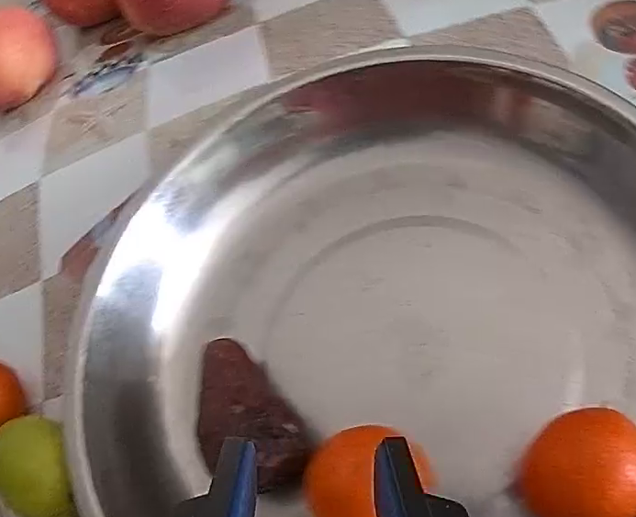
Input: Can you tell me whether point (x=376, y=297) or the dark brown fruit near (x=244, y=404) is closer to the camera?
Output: the dark brown fruit near (x=244, y=404)
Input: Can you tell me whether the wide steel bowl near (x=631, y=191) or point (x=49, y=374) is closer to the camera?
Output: the wide steel bowl near (x=631, y=191)
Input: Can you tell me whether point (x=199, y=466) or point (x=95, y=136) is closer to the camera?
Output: point (x=199, y=466)
